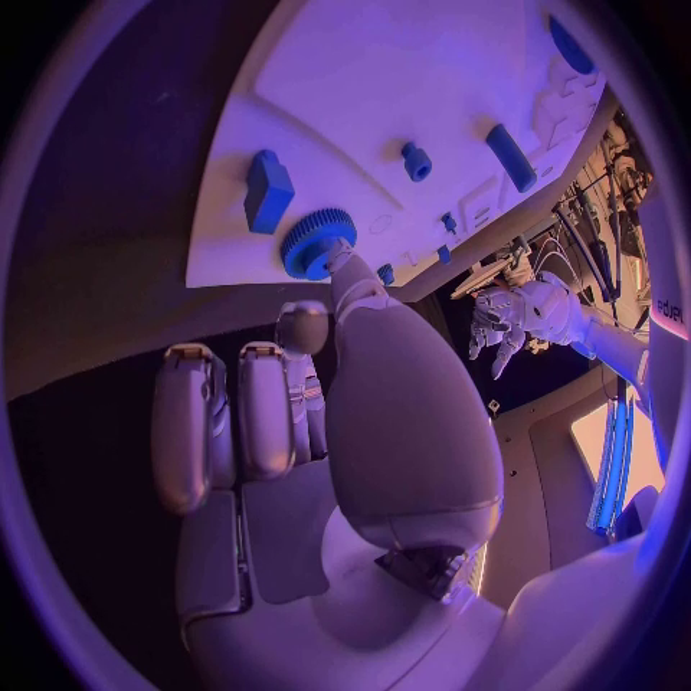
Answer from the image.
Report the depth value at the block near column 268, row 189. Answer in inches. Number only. 2.5
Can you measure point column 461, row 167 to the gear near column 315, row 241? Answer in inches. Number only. 5.2
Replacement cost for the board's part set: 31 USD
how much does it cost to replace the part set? 31 USD
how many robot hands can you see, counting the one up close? Two
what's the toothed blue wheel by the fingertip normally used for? Transmitting rotation between parts
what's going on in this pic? A robot hand in the foreground is reaching toward a white board with blue parts on it, with another robot hand off to the right, all under purple light.
